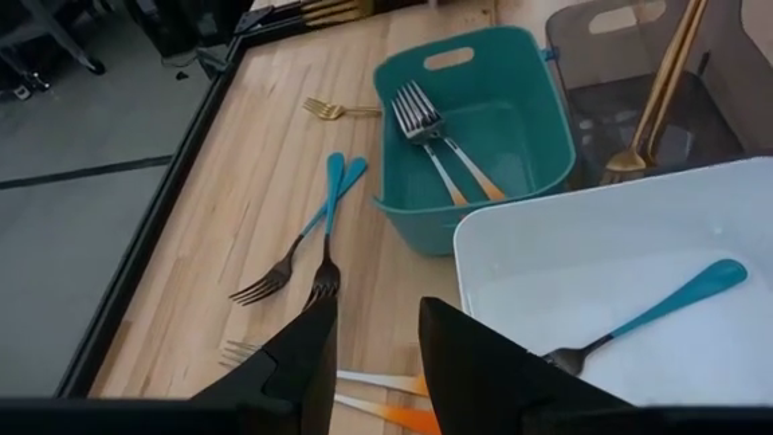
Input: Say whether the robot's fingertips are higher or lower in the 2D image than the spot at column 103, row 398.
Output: The robot's fingertips are higher in the 2D image.
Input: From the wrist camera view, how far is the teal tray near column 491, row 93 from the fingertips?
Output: Around 15.6 in to the teal tray near column 491, row 93.
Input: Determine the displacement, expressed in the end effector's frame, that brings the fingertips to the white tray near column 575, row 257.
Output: You'd move 6.1 in right, 2.4 in down and 7.8 in forward.
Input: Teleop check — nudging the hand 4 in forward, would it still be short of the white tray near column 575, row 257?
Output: yes
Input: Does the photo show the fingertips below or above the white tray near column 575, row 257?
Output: In the photo, the fingertips are below the white tray near column 575, row 257.
